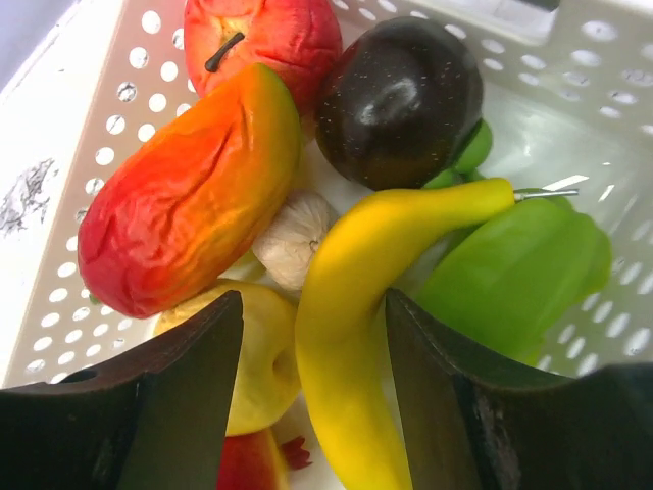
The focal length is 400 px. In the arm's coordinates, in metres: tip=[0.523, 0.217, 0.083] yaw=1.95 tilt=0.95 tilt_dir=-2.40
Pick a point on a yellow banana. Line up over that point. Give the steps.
Yellow banana: at (374, 242)
Going straight down, the gripper lands at: (312, 300)
Gap right in the picture ≈ 0.026 m
Gap up in the picture ≈ 0.021 m
Picture right, in the arm's axes = (cos(yaw), sin(yaw)) = (cos(1.95), sin(1.95)) = (-0.370, 0.929)
Picture up, in the arm's axes = (-sin(yaw), cos(yaw)) = (-0.929, -0.370)
Move = gap right × picture right + gap up × picture up = 0.026 × (-0.370, 0.929) + 0.021 × (-0.929, -0.370) = (-0.029, 0.016) m
Target = tip + move = (0.523, 0.217) + (-0.029, 0.016) = (0.494, 0.233) m
Distance to move = √((-0.029)² + 0.016²) = 0.033 m
Lined up to begin with (within 0.02 m)? 0.033 ≥ 0.02, so no
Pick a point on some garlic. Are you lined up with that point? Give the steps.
Garlic: at (287, 247)
Going straight down, the gripper lands at: (312, 300)
Gap right in the picture ≈ -0.015 m
Gap up in the picture ≈ 0.020 m
Picture right, in the arm's axes = (cos(yaw), sin(yaw)) = (cos(1.95), sin(1.95)) = (-0.370, 0.929)
Picture up, in the arm's axes = (-sin(yaw), cos(yaw)) = (-0.929, -0.370)
Move = gap right × picture right + gap up × picture up = -0.015 × (-0.370, 0.929) + 0.020 × (-0.929, -0.370) = (-0.013, -0.021) m
Target = tip + move = (0.523, 0.217) + (-0.013, -0.021) = (0.510, 0.196) m
Distance to move = √((-0.013)² + (-0.021)²) = 0.025 m
Lined up (within 0.02 m)? 0.025 ≥ 0.02, so no
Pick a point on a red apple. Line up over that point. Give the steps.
Red apple: at (293, 36)
Going straight down, the gripper lands at: (312, 300)
Gap right in the picture ≈ -0.006 m
Gap up in the picture ≈ 0.099 m
Picture right, in the arm's axes = (cos(yaw), sin(yaw)) = (cos(1.95), sin(1.95)) = (-0.370, 0.929)
Picture up, in the arm's axes = (-sin(yaw), cos(yaw)) = (-0.929, -0.370)
Move = gap right × picture right + gap up × picture up = -0.006 × (-0.370, 0.929) + 0.099 × (-0.929, -0.370) = (-0.090, -0.042) m
Target = tip + move = (0.523, 0.217) + (-0.090, -0.042) = (0.433, 0.175) m
Distance to move = √((-0.090)² + (-0.042)²) = 0.099 m
Lined up to begin with (within 0.02 m)? 0.099 ≥ 0.02, so no
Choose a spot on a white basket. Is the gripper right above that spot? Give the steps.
White basket: at (586, 137)
Going straight down, the gripper lands at: (312, 300)
Gap right in the picture ≈ 0.095 m
Gap up in the picture ≈ 0.062 m
Picture right, in the arm's axes = (cos(yaw), sin(yaw)) = (cos(1.95), sin(1.95)) = (-0.370, 0.929)
Picture up, in the arm's axes = (-sin(yaw), cos(yaw)) = (-0.929, -0.370)
Move = gap right × picture right + gap up × picture up = 0.095 × (-0.370, 0.929) + 0.062 × (-0.929, -0.370) = (-0.093, 0.065) m
Target = tip + move = (0.523, 0.217) + (-0.093, 0.065) = (0.430, 0.282) m
Distance to move = √((-0.093)² + 0.065²) = 0.113 m
Lined up (within 0.02 m)? 0.113 ≥ 0.02, so no
